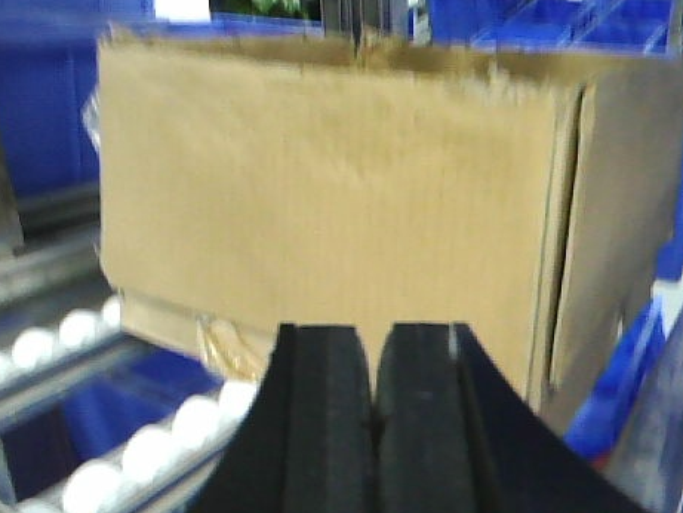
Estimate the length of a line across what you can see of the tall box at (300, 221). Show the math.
True span ≈ 39.2 cm
Edges: (103, 207), (658, 248)
Apparent span = √((658 - 103)² + (248 - 207)²) = 557 px
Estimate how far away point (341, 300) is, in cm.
39.1
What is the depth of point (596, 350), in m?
0.435
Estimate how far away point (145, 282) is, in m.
0.476
